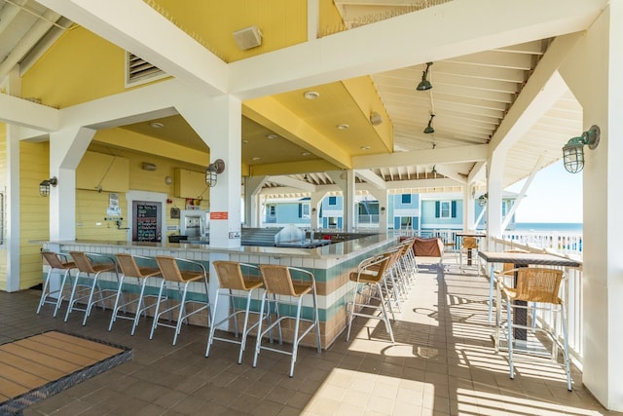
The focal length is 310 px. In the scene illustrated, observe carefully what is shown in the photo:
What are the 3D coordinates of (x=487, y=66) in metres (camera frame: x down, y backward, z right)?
(-1.90, -4.16, 2.36)

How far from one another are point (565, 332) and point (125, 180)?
7549 mm

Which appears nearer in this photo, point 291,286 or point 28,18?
point 291,286

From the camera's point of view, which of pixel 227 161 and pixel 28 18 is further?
pixel 28 18

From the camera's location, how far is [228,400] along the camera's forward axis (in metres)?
2.28

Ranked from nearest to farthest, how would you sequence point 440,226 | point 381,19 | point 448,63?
point 381,19 < point 448,63 < point 440,226

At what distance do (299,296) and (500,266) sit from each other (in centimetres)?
549

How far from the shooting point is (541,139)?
258 inches

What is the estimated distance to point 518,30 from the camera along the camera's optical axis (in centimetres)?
246

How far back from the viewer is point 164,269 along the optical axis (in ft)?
11.0

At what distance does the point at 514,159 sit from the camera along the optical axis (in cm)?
880

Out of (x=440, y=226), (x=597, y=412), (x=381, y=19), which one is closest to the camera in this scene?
(x=597, y=412)

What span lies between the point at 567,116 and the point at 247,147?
20.5 feet

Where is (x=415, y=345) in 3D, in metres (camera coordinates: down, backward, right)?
(1.44, -3.26, 1.09)

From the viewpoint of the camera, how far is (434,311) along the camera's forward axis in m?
4.42

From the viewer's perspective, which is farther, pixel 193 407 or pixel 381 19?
pixel 381 19

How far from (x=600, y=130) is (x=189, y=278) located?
3887mm

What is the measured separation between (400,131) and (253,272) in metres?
6.37

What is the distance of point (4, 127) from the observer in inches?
221

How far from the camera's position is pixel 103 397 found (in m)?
2.32

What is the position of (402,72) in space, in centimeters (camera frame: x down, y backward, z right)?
(-217, -497, 146)

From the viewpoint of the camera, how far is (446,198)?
700 inches

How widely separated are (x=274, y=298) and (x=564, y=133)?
626 cm
